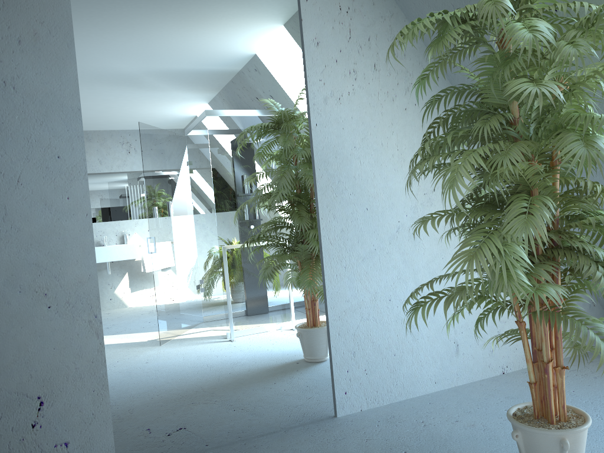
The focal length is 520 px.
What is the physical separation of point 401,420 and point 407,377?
326 millimetres

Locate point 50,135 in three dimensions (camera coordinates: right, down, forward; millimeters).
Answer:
(-1079, -388, 2244)

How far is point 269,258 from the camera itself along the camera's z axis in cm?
264

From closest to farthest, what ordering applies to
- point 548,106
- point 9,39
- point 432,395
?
point 548,106
point 9,39
point 432,395

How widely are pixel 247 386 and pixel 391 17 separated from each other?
83.9 inches

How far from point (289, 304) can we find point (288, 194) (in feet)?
1.85

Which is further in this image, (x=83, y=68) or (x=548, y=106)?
(x=83, y=68)

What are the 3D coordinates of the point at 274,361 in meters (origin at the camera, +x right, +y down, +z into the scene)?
(-0.14, 0.68, 2.64)

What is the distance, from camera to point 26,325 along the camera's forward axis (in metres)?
2.20

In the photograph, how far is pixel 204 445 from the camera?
2.50 m

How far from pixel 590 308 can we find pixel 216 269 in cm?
256

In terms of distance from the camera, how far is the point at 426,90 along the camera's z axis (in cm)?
301

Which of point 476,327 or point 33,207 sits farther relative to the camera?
point 33,207

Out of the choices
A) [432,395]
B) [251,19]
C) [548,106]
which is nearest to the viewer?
[548,106]

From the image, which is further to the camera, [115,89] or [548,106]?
[115,89]

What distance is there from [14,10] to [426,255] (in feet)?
7.65

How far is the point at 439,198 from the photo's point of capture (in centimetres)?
303

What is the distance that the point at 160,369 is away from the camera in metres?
2.42

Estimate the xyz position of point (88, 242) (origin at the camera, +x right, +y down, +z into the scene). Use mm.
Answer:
(-938, 69, 2295)

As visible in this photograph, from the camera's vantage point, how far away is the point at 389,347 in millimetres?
2882

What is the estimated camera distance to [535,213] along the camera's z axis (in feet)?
5.35

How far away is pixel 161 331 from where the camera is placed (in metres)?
2.43

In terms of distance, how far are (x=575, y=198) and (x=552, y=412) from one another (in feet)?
2.58
